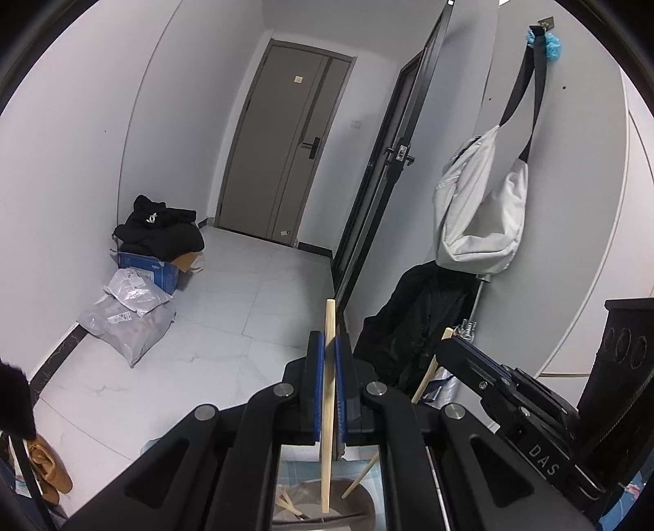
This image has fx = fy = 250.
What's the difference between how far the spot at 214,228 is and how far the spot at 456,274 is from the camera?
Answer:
About 1.83 meters further away.
